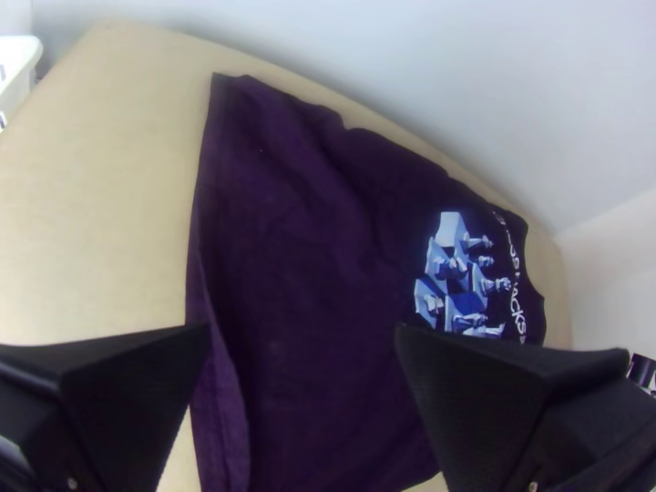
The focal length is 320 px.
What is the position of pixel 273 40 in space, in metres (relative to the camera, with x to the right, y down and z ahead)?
(-0.102, -0.424, 0.540)

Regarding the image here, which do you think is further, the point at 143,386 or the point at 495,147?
the point at 495,147

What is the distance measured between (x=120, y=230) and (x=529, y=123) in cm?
84.2

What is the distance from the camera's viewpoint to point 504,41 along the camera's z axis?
1.488ft

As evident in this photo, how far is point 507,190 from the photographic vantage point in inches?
34.42

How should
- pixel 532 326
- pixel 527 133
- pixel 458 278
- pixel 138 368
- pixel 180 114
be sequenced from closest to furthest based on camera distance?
1. pixel 138 368
2. pixel 180 114
3. pixel 458 278
4. pixel 532 326
5. pixel 527 133

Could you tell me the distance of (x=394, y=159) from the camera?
410 mm

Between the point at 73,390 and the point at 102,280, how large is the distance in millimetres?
229

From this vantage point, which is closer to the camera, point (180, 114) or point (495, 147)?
point (180, 114)

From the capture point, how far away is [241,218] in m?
0.281

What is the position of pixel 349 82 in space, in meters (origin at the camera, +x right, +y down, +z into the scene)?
(0.053, -0.361, 0.629)

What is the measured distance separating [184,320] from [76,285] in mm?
102

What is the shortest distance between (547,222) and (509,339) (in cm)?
79.8

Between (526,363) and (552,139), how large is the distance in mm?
869

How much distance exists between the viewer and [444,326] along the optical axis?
377 mm

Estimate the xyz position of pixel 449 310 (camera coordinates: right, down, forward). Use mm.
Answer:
(163, 84, 393)

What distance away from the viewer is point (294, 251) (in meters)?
0.299

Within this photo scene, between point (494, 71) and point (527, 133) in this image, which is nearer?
point (494, 71)

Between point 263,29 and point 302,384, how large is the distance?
0.624 m

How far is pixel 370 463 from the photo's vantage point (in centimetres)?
26.6

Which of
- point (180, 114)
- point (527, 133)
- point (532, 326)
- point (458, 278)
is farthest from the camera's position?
point (527, 133)

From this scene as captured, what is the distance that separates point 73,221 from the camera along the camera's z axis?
213mm

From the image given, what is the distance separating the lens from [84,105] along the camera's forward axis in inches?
9.72
